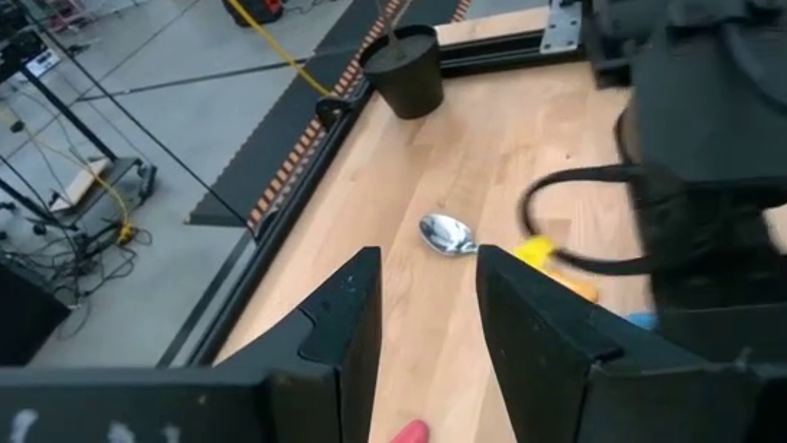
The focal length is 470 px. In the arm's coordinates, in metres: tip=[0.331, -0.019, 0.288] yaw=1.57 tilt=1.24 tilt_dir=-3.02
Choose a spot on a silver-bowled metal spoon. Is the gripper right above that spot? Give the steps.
Silver-bowled metal spoon: pixel (446, 232)
Spot straight below the gripper: below the picture
Gap right in the picture: about -0.046 m
Gap up in the picture: about 0.275 m
Picture right, in the arm's axes = (cos(yaw), sin(yaw)) = (cos(1.57), sin(1.57)) = (0.001, 1.000)
Picture up, in the arm's axes = (-sin(yaw), cos(yaw)) = (-1.000, 0.001)
Move = gap right * picture right + gap up * picture up = -0.046 * (0.001, 1.000) + 0.275 * (-1.000, 0.001) = (-0.275, -0.046) m
New position = tip + move = (0.331, -0.019) + (-0.275, -0.046) = (0.056, -0.065) m
Distance to move = sqrt((-0.275)^2 + (-0.046)^2) = 0.279 m
Lined up (within 0.02 m)? 0.279 >= 0.02, so no
